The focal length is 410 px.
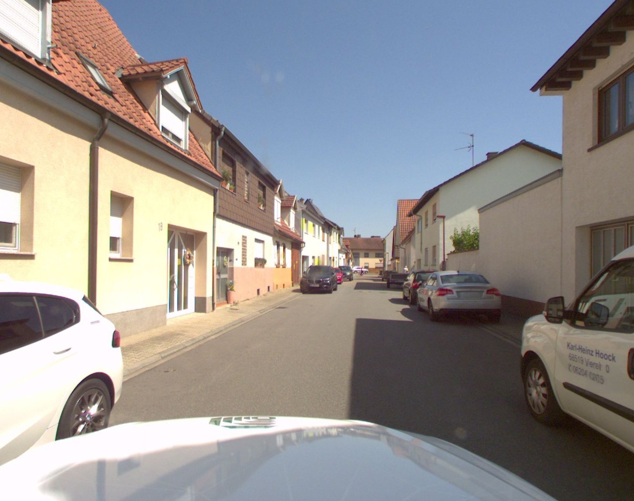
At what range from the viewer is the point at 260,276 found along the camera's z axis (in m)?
19.6

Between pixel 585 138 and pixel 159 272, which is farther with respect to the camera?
pixel 585 138

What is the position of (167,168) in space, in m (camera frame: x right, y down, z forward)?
(-3.76, -2.02, 9.67)

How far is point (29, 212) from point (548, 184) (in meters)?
12.2

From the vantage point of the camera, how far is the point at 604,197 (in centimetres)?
959

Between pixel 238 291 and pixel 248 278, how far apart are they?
1723 millimetres

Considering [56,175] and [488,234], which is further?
[488,234]

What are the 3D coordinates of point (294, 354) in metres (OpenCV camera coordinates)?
(-0.45, 1.79, 7.13)

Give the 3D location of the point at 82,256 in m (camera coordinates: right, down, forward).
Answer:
(-4.10, 0.10, 6.48)

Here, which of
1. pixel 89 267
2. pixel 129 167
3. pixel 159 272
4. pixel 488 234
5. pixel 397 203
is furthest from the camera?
pixel 397 203

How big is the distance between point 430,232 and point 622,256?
2816 cm

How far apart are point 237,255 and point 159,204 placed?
6735mm

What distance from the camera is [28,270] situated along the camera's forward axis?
5267 mm

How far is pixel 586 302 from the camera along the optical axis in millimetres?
3931

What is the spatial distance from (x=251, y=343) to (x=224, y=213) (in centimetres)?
690

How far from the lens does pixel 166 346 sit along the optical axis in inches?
288

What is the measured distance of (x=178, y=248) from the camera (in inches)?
439

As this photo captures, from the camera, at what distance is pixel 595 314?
13.1 feet

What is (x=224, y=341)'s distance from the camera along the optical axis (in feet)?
27.0

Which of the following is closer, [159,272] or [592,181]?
[159,272]

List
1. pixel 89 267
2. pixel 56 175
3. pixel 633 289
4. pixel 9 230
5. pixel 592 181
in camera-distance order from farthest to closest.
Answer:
pixel 592 181 → pixel 89 267 → pixel 56 175 → pixel 9 230 → pixel 633 289

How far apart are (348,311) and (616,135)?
800cm

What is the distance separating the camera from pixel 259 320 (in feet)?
38.0
